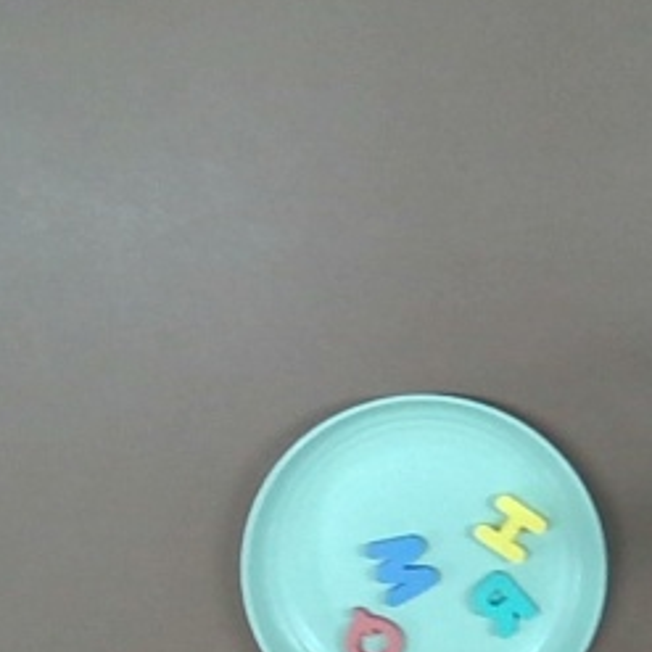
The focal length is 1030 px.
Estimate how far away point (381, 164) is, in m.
0.544
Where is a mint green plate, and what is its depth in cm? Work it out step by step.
Location: (415, 468)
Opposite edges: (241, 570), (605, 570)
Span in pixels = 605 - 241 = 364 px
Actual span ~ 20.0 cm
Depth = focal length * actual span / span in pixels = 1030 * 20.0 / 364 = 56.6 cm
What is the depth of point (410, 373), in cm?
56.6
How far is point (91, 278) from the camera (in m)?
0.558
